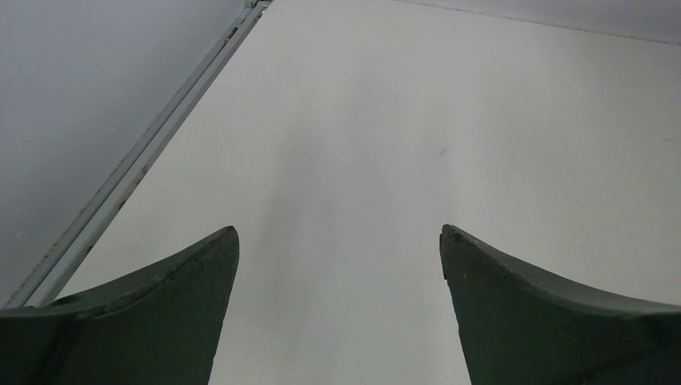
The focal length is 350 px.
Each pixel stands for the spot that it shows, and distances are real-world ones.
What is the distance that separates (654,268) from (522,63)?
250 mm

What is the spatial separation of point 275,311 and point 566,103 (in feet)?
1.161

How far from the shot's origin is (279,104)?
1.144 ft

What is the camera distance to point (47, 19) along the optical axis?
249 mm

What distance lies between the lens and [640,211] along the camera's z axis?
0.284 metres

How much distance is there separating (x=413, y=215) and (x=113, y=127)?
289 mm

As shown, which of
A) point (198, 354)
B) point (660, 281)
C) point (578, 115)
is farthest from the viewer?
point (578, 115)

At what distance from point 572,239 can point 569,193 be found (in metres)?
0.046

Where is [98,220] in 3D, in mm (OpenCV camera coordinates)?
(-211, 23, 296)

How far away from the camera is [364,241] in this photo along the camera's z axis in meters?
0.266

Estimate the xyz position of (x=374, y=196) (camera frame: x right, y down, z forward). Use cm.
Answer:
(2.7, 0.2, 29.0)

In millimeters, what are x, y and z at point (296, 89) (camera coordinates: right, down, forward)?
(-48, -110, 362)

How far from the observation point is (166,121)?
0.365 meters

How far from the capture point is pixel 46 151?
26.7cm

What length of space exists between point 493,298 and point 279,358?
16.3cm

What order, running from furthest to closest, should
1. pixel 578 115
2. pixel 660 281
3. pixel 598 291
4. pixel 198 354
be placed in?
pixel 578 115, pixel 660 281, pixel 198 354, pixel 598 291

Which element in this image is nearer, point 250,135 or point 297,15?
point 250,135

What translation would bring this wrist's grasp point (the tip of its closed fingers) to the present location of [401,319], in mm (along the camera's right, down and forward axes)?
(42, 67, 83)

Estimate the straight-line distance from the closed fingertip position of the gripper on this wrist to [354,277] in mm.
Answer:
109

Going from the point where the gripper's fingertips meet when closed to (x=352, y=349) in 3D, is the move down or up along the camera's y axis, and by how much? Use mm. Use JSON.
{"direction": "down", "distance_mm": 82}

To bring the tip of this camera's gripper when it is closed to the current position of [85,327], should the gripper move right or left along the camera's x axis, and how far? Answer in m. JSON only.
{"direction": "left", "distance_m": 0.044}

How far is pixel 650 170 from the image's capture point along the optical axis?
0.309 m

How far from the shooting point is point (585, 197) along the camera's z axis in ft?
0.953

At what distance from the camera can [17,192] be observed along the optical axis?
25.3 cm

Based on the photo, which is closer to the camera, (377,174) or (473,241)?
(473,241)

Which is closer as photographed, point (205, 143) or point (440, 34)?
point (205, 143)

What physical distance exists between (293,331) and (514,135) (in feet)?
0.878
